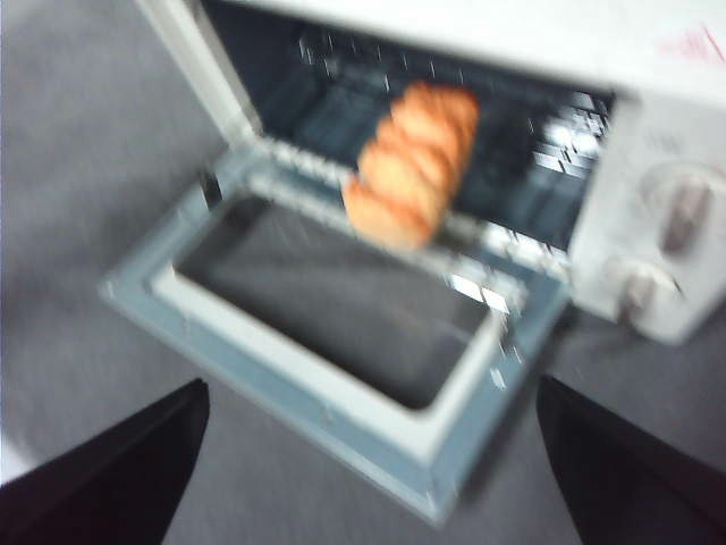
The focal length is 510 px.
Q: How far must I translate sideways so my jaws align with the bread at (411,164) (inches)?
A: 0.8 inches right.
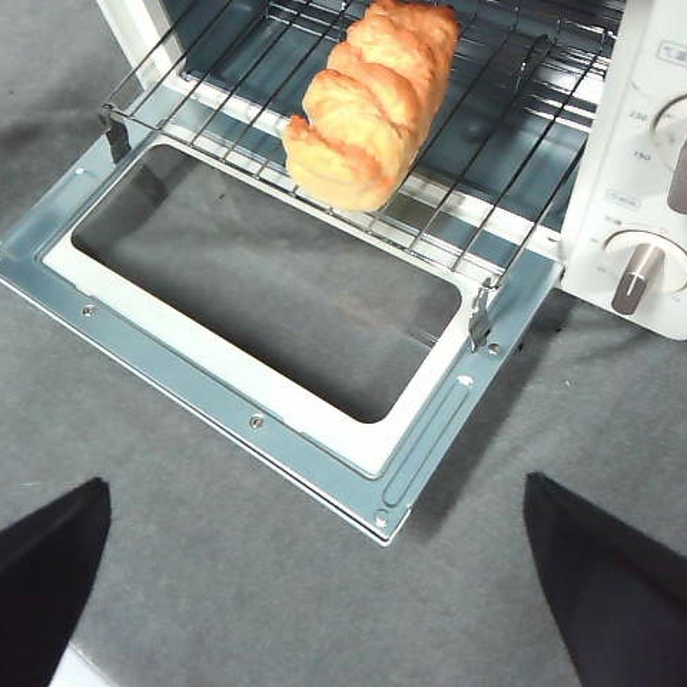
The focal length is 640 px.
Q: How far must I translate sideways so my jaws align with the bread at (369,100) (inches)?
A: 0.9 inches right.
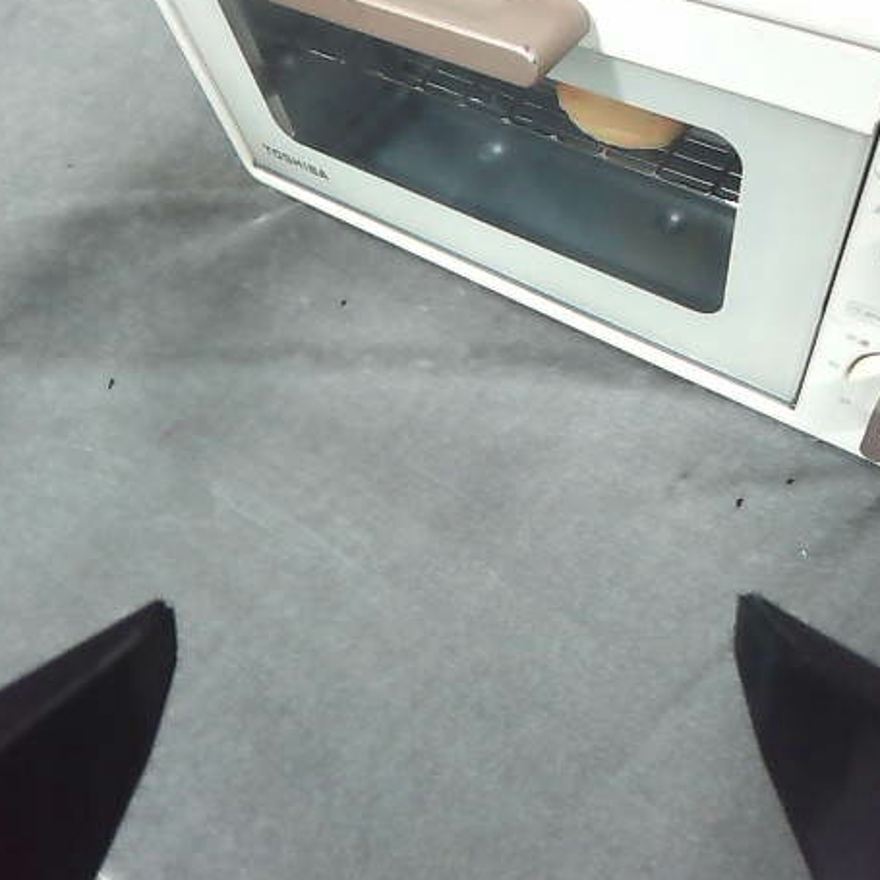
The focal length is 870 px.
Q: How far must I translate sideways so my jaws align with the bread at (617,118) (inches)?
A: 2.3 inches right.
